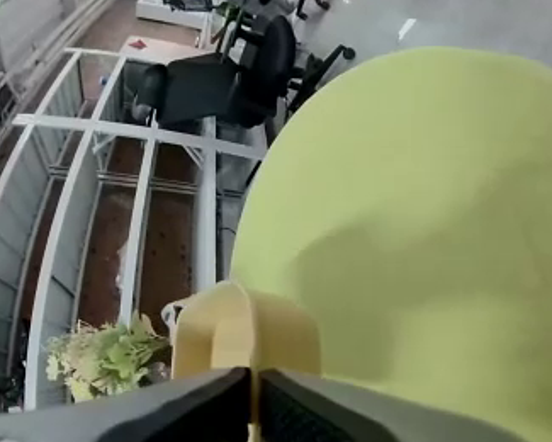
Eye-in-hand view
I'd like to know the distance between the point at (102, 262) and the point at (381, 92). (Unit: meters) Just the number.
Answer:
2.13
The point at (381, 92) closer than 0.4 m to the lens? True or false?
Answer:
true
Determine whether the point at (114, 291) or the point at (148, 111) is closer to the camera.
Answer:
point at (114, 291)
